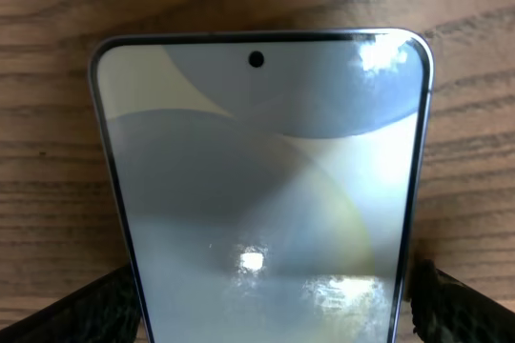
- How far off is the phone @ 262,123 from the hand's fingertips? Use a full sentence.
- Measured at the fingertips, my distance to the phone @ 262,123 is 51 millimeters.
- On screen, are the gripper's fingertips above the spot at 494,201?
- No.
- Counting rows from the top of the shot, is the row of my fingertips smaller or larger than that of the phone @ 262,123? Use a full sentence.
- The row number is larger for the fingertips.
